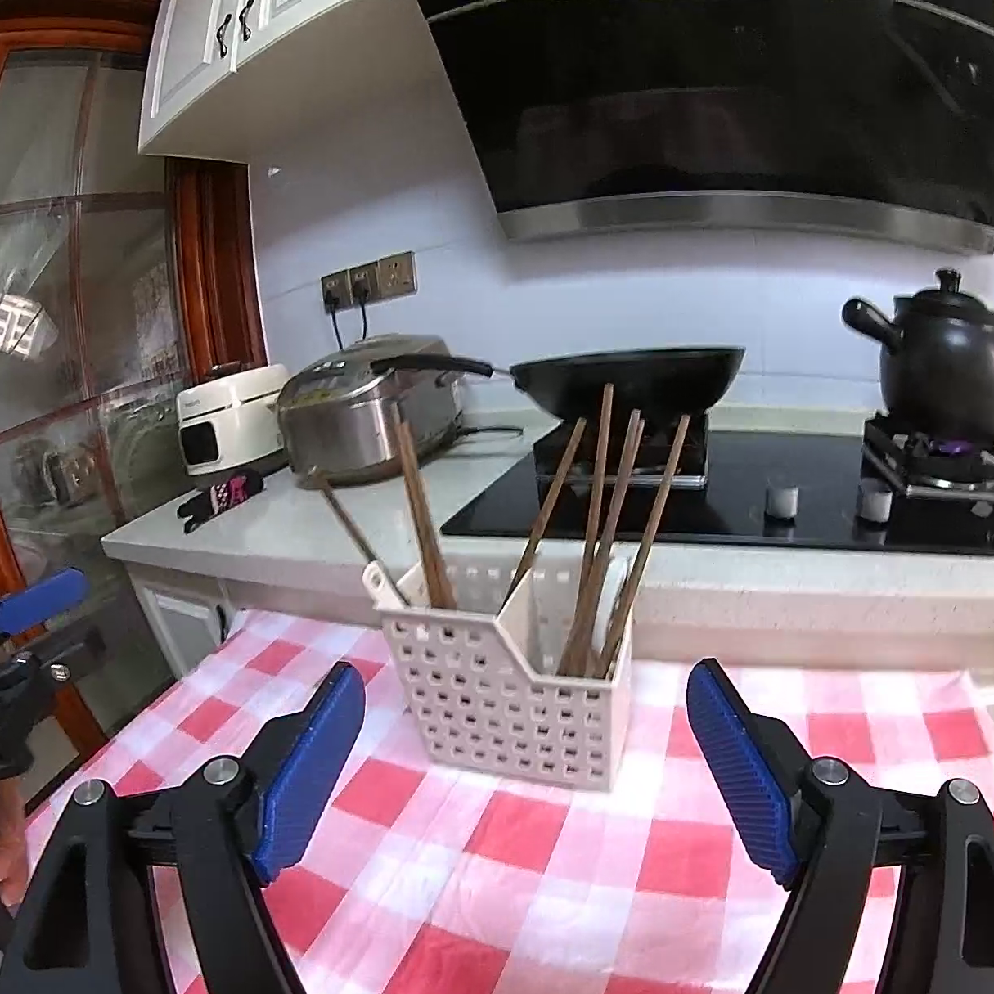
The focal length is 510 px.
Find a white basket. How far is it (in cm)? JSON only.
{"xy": [488, 699], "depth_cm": 30.5}
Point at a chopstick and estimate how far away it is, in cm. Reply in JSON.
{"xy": [528, 555], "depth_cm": 33.5}
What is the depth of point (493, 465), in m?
0.76
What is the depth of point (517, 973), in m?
0.20
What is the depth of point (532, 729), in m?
0.30
